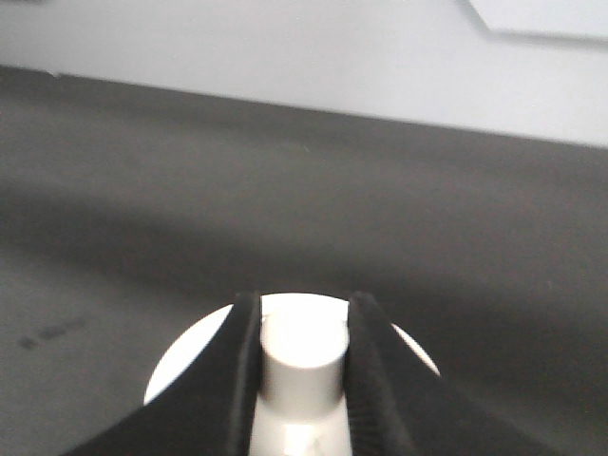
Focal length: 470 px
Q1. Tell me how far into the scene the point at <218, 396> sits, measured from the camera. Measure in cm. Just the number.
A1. 7.3

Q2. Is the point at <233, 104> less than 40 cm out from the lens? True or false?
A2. false

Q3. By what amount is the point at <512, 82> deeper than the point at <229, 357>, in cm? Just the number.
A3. 51.5

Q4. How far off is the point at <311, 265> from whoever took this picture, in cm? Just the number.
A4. 36.7

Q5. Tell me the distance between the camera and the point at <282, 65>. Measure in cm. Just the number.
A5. 70.0

